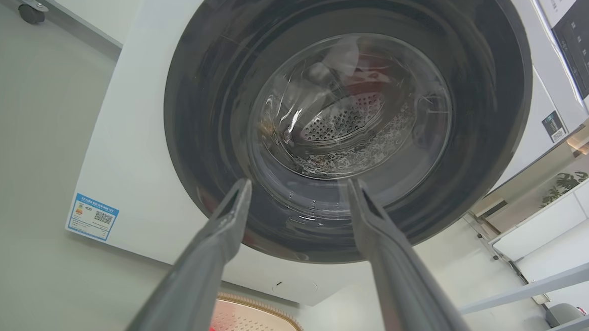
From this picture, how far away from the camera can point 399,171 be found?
1.398ft

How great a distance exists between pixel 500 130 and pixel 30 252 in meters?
0.740

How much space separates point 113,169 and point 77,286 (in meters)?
0.220

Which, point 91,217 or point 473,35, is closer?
point 473,35

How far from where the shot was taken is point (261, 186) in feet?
1.279

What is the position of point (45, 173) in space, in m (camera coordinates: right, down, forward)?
(-0.488, 0.015, 0.463)

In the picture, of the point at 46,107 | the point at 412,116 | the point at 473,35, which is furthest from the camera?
the point at 46,107

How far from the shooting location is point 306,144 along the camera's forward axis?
1.364 feet

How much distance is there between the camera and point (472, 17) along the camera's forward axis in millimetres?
256

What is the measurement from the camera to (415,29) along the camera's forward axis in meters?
0.282

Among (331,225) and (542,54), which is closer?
(542,54)

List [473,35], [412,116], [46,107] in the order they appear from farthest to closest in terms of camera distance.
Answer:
[46,107] > [412,116] > [473,35]

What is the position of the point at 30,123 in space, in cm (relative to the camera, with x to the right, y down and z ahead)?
(-56.0, -9.0, 50.0)

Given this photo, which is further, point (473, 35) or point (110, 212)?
point (110, 212)

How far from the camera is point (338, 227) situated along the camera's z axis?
0.438m

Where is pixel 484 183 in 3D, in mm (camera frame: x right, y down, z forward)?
(300, 29, 375)

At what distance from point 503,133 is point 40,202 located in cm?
76.7

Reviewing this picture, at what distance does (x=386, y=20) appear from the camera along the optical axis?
27.6 centimetres

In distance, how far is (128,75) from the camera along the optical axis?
287 millimetres

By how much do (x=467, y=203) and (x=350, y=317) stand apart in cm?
61.3

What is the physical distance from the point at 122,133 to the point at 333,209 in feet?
1.125

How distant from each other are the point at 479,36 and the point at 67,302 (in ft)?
2.225

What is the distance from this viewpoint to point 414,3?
260mm
